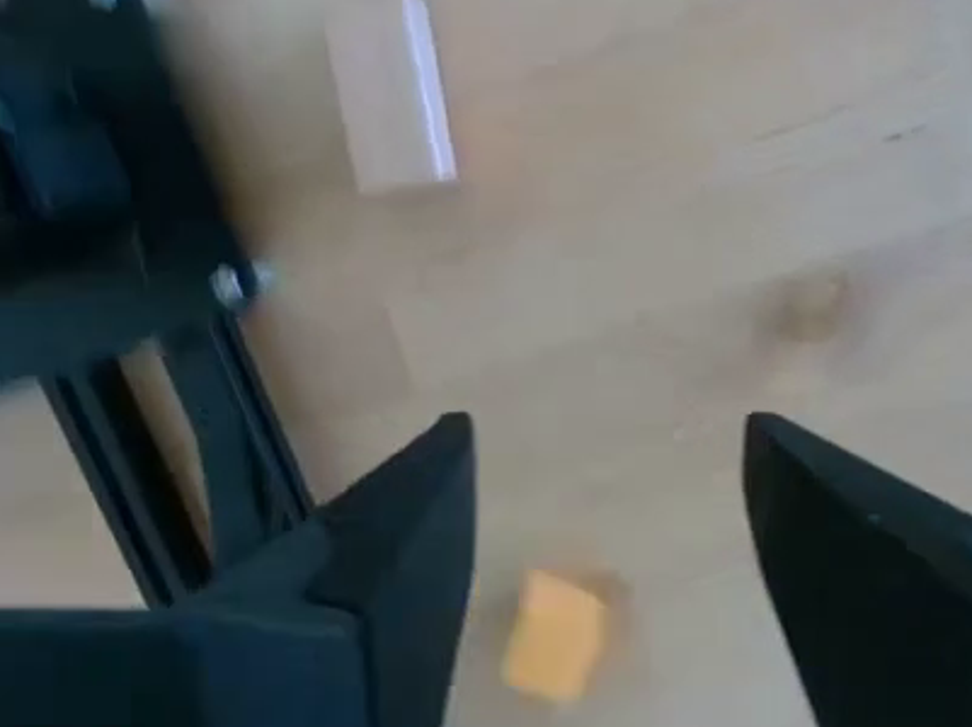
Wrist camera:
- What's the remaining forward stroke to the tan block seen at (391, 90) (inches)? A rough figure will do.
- 7 inches
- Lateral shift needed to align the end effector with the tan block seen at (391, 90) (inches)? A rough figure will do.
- left: 2 inches
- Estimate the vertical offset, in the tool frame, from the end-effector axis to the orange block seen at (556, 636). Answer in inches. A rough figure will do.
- down: 7 inches
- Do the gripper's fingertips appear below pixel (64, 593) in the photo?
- no
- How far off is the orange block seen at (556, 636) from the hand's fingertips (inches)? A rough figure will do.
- 9 inches
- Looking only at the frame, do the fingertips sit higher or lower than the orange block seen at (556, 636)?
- higher
